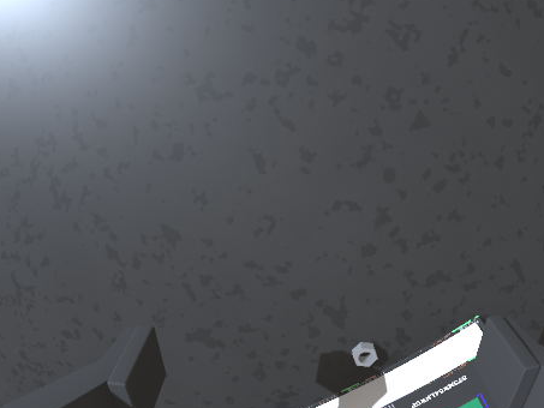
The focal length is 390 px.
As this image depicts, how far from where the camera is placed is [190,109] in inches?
5.51

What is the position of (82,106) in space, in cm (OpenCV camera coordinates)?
(-7.9, -4.0, 14.3)

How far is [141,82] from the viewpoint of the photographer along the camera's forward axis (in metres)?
0.139

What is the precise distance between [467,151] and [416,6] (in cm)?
5.9

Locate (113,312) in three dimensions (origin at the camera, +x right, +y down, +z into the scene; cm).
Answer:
(-7.4, 5.0, 16.5)

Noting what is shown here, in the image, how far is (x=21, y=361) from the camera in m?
0.183

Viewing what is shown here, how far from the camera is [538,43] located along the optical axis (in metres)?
0.119

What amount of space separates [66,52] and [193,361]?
148 mm

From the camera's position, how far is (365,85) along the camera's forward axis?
0.432 ft

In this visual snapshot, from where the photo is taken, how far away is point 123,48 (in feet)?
0.447

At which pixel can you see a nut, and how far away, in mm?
(364,359), 157 mm

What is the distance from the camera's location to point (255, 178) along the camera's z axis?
144 millimetres

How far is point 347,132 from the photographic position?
137 millimetres
